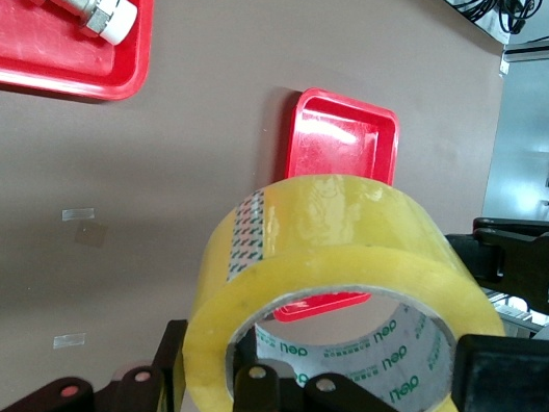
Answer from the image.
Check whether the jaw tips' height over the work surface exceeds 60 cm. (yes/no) no
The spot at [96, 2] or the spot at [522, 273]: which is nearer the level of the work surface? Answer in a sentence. It's the spot at [96, 2].
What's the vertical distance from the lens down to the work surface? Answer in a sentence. It's 40.3 cm up.
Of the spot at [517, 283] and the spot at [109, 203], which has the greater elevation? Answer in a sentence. It's the spot at [517, 283].
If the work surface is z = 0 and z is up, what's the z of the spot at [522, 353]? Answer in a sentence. Its height is 37.5 cm.
